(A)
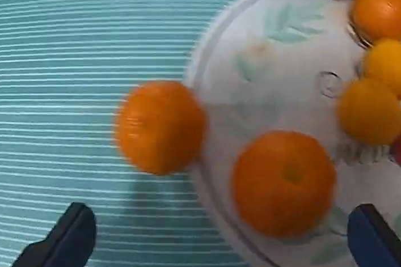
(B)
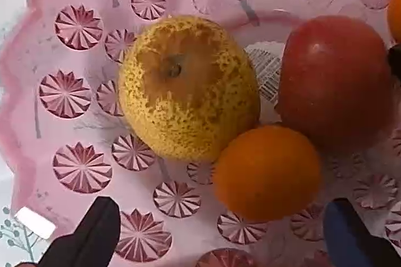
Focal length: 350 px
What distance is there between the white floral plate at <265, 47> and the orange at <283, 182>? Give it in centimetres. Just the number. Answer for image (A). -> 9.0
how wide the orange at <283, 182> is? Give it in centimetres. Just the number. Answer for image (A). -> 4.4
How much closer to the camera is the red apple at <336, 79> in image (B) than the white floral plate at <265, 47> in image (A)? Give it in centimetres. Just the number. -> 5.5
